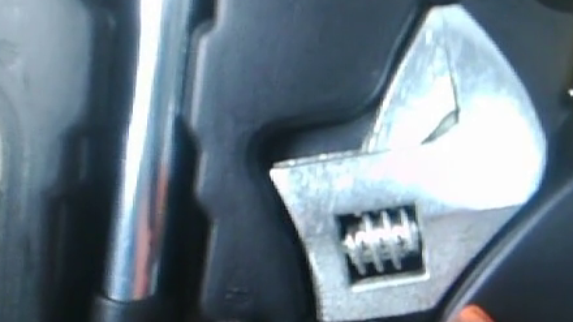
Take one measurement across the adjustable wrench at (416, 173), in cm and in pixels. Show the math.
Physical size ≈ 4.6 cm
Endpoints: (313, 276), (516, 75)
Size in the image = √((516 − 313)² + (276 − 75)²) = 286 px
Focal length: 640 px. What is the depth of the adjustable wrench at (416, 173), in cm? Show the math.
Depth = focal length × physical size / size in the image = 640 × 4.6 / 286 = 10.3 cm
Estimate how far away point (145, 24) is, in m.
0.095
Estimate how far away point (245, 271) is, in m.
0.107
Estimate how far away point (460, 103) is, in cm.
10.1
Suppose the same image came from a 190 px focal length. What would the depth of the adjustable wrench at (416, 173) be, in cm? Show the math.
Depth = focal length × physical size / size in the image = 190 × 4.6 / 286 = 3.1 cm
